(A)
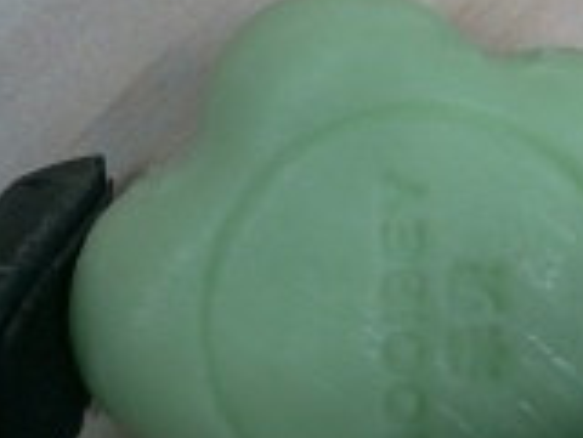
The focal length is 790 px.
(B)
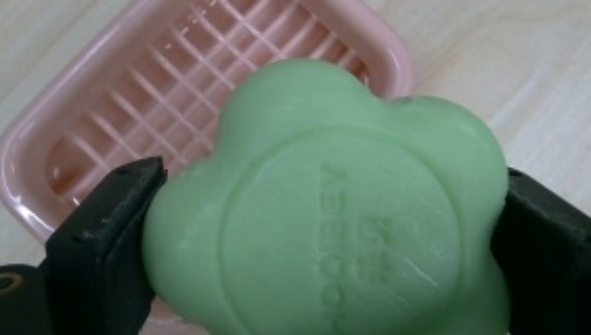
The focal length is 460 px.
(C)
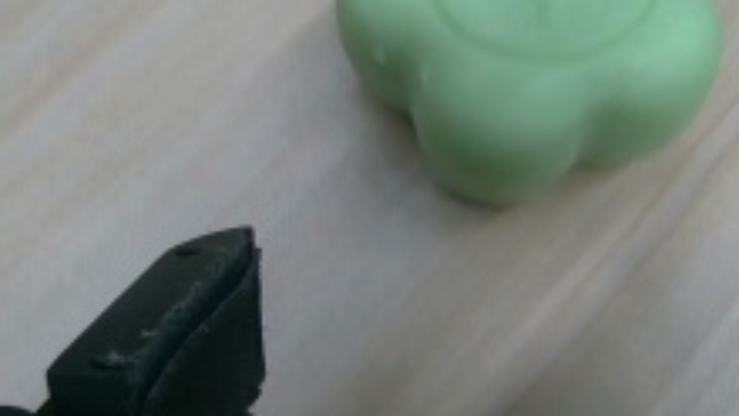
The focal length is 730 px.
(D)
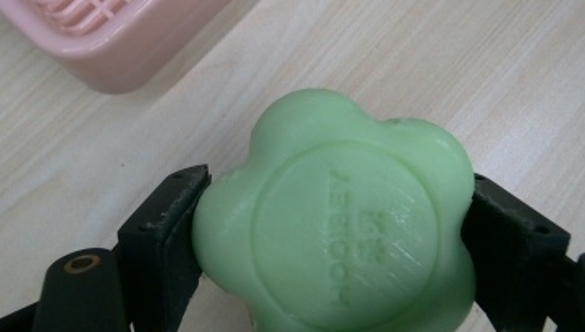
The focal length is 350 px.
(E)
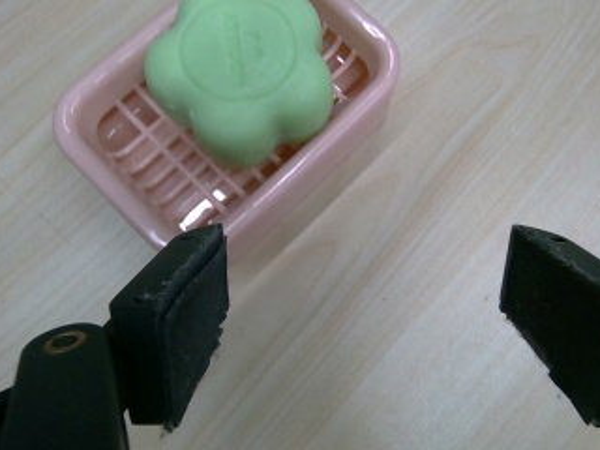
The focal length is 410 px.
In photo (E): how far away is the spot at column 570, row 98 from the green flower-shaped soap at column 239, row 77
6.4 inches.
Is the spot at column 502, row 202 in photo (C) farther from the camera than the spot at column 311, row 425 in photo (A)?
Yes.
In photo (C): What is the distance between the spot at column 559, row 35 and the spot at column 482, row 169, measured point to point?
0.9 inches.
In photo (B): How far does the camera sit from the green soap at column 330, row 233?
2.7 inches.
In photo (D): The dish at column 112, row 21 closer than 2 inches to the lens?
No.
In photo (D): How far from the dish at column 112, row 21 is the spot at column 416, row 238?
4.8 inches.
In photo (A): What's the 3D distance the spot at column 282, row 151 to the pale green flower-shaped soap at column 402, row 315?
0.7 inches.
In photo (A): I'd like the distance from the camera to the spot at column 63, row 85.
4.2 inches.
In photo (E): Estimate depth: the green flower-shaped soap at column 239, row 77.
5.3 inches.
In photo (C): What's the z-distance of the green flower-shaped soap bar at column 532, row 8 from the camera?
4.4 inches.
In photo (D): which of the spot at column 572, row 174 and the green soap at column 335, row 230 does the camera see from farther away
The spot at column 572, row 174.
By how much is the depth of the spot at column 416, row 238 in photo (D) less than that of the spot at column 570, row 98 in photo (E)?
4.7 inches.
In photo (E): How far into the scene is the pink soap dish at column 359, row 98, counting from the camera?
6.1 inches.
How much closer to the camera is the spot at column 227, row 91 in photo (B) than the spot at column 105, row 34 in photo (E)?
1.4 inches.
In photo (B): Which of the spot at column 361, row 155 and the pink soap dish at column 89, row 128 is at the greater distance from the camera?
The pink soap dish at column 89, row 128.
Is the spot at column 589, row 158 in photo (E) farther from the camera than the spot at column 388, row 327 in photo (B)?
Yes.
